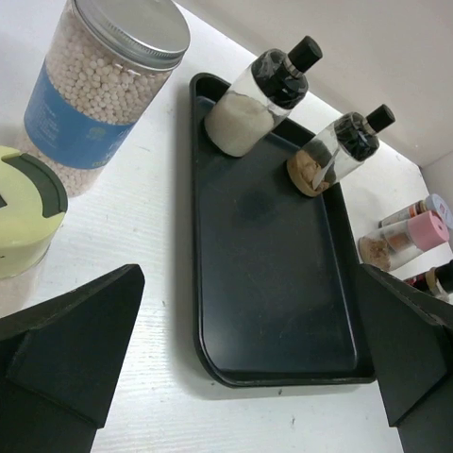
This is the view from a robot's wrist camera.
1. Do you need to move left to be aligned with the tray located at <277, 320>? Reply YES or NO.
NO
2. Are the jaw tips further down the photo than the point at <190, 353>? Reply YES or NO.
NO
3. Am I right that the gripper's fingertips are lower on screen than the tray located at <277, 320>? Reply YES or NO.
NO
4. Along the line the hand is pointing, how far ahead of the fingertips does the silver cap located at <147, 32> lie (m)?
0.109 m
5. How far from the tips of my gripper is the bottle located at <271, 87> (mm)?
254 mm
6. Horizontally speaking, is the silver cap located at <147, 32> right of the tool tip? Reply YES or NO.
NO
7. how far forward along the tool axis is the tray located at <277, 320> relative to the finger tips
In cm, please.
8.0 cm
